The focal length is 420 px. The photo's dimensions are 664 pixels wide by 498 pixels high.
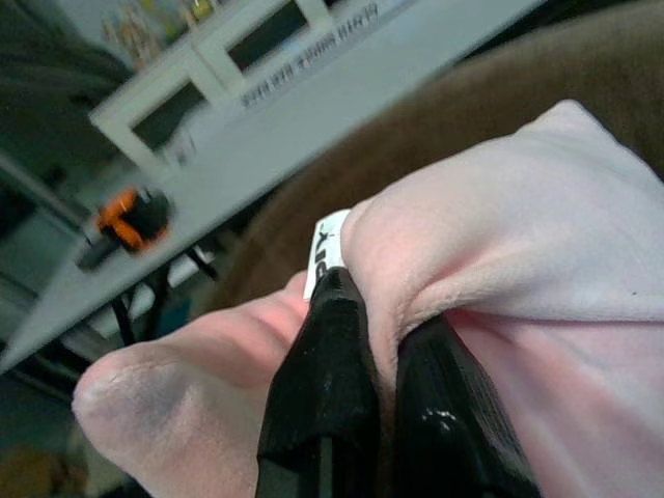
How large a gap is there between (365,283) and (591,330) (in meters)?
0.053

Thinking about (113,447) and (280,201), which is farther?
(280,201)

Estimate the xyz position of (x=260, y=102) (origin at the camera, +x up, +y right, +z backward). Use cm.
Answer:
(33.2, -16.0, -96.4)

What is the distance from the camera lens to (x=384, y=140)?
513 millimetres

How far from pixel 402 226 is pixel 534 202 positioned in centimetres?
3.4

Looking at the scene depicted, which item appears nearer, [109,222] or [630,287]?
[630,287]

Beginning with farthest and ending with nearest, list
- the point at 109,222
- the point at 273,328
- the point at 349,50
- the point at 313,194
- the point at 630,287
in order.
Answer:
the point at 349,50 → the point at 109,222 → the point at 313,194 → the point at 273,328 → the point at 630,287

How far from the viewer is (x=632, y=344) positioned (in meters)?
0.090

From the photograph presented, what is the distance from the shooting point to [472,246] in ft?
0.258

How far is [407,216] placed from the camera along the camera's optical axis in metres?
0.082

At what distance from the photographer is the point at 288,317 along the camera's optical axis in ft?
0.415

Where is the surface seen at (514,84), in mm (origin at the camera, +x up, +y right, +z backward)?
(175, 194, -452)

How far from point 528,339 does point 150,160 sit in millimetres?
1238

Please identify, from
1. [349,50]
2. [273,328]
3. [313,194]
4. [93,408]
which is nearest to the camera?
[93,408]

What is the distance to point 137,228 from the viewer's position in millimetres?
706

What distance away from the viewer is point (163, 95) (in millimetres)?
1023

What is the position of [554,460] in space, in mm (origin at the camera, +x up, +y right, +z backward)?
(-41, 43, -83)

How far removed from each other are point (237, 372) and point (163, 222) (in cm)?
70.7

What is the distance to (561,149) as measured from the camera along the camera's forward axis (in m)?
0.116

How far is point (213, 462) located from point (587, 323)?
0.080 metres

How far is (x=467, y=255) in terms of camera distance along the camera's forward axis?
0.255ft

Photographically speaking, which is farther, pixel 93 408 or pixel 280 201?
pixel 280 201

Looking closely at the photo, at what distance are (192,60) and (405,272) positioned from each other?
1.031 metres
